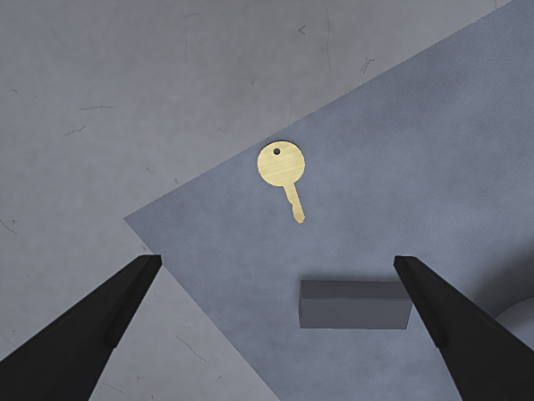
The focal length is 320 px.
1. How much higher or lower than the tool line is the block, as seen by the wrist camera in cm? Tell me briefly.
You need 9 cm down.
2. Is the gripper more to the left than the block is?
Yep.
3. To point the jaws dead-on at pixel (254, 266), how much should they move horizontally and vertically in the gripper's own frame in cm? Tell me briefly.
2 cm left and 7 cm down should do it.
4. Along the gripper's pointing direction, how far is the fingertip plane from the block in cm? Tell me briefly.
7 cm or so.
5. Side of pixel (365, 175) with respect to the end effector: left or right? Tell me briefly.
Pretty sure it's right.
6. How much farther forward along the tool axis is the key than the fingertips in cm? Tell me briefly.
The key is 9 cm ahead.
